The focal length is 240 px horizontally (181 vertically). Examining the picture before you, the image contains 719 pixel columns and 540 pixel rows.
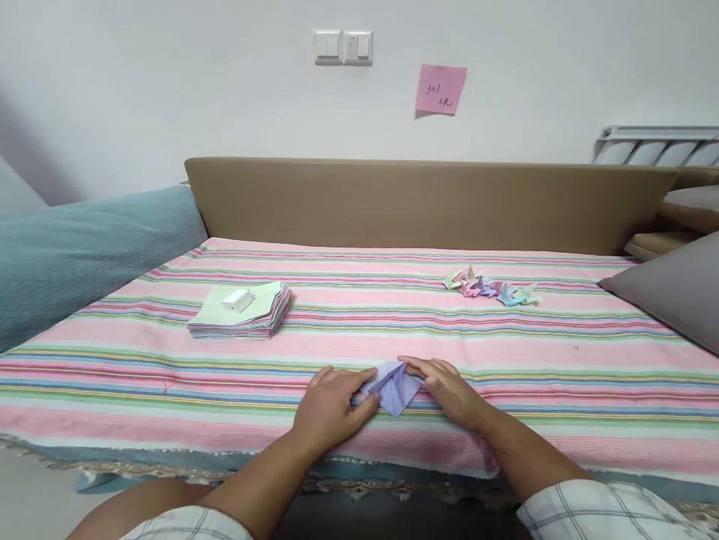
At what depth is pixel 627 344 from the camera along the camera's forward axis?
1.299ft

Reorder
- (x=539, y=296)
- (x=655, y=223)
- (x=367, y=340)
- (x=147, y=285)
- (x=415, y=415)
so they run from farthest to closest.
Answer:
(x=655, y=223), (x=147, y=285), (x=539, y=296), (x=367, y=340), (x=415, y=415)

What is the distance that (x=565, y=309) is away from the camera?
50.5cm

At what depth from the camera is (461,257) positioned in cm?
77.3

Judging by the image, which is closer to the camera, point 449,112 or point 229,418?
point 229,418

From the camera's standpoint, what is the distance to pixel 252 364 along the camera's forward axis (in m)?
0.397

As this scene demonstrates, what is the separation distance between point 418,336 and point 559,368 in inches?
9.11

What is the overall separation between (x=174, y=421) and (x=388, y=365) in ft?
0.999

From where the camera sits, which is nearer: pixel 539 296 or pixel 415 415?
pixel 415 415

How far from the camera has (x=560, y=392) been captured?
33.1 cm

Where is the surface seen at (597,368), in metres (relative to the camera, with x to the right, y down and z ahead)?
(0.387, 0.212, 0.362)

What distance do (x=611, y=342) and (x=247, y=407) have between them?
0.614 metres

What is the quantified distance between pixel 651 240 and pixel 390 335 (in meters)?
0.892

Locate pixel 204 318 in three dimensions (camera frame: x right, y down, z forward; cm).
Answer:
(-27.8, 11.6, 45.1)

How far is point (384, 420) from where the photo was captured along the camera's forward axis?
0.311m

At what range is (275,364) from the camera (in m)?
0.393

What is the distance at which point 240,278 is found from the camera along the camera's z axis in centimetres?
65.6

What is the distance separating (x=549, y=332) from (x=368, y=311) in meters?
0.353

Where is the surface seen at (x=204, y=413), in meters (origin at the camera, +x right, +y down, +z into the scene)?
(-0.206, 0.256, 0.335)

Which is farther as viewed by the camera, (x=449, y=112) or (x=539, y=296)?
(x=449, y=112)

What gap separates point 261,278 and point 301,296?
15.4 centimetres

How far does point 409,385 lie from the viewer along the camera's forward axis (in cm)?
33.5

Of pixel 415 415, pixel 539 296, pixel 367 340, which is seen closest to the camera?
pixel 415 415
